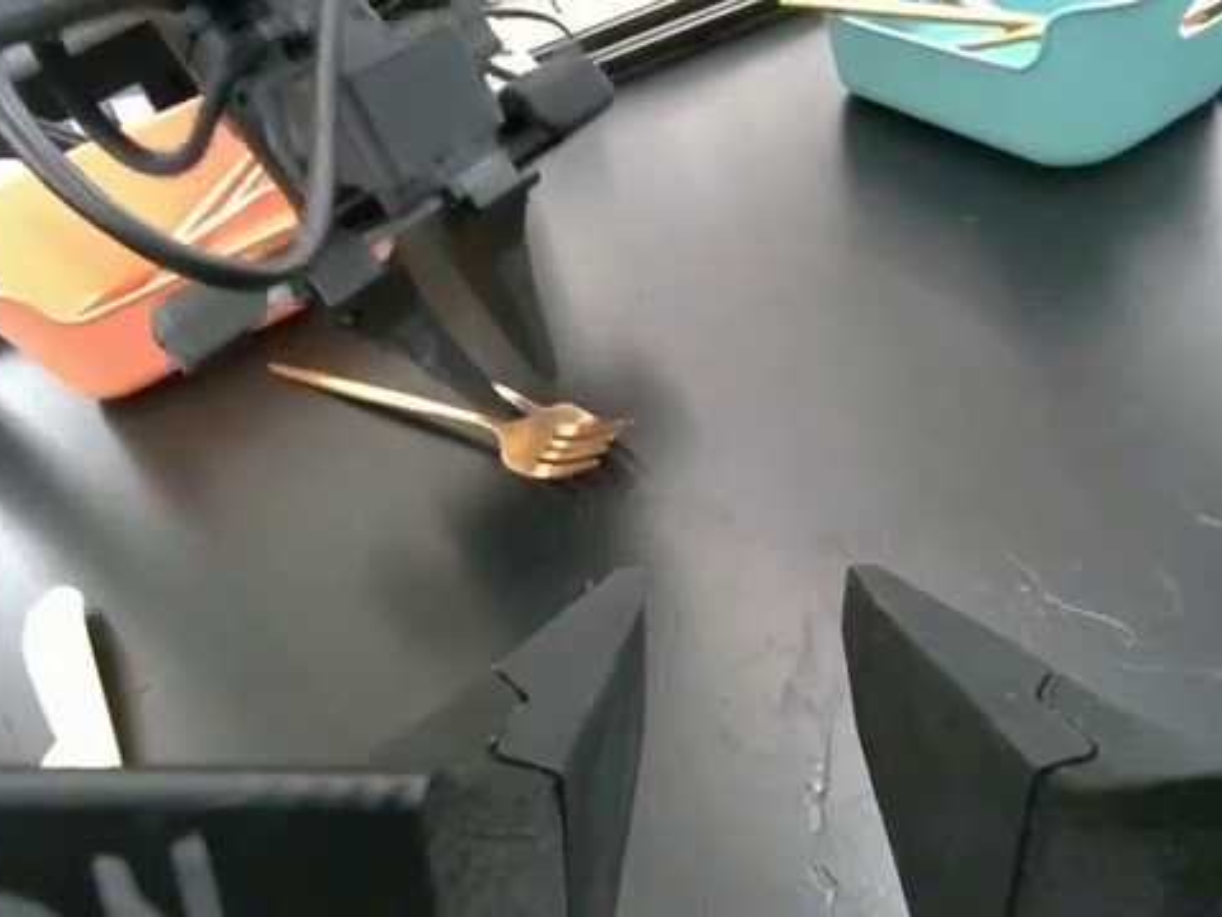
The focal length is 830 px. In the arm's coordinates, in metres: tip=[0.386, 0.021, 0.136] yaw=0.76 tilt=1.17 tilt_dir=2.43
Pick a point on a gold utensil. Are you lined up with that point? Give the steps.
Gold utensil: at (556, 447)
Spot straight below the gripper: below the picture
Gap right in the picture ≈ -0.083 m
Gap up in the picture ≈ 0.168 m
Picture right, in the arm's axes = (cos(yaw), sin(yaw)) = (cos(0.76), sin(0.76)) = (0.725, 0.689)
Picture up, in the arm's axes = (-sin(yaw), cos(yaw)) = (-0.689, 0.725)
Move = gap right × picture right + gap up × picture up = -0.083 × (0.725, 0.689) + 0.168 × (-0.689, 0.725) = (-0.176, 0.065) m
Target = tip + move = (0.386, 0.021) + (-0.176, 0.065) = (0.210, 0.086) m
Length of the move = √((-0.176)² + 0.065²) = 0.188 m
Lined up (within 0.02 m)? 0.188 ≥ 0.02, so no
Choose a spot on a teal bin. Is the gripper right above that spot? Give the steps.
Teal bin: at (1065, 98)
Spot straight below the gripper: below the picture
Gap right in the picture ≈ 0.149 m
Gap up in the picture ≈ 0.307 m
Picture right, in the arm's axes = (cos(yaw), sin(yaw)) = (cos(0.76), sin(0.76)) = (0.725, 0.689)
Picture up, in the arm's axes = (-sin(yaw), cos(yaw)) = (-0.689, 0.725)
Move = gap right × picture right + gap up × picture up = 0.149 × (0.725, 0.689) + 0.307 × (-0.689, 0.725) = (-0.103, 0.325) m
Target = tip + move = (0.386, 0.021) + (-0.103, 0.325) = (0.283, 0.346) m
Length of the move = √((-0.103)² + 0.325²) = 0.341 m
Lined up (within 0.02 m)? 0.341 ≥ 0.02, so no
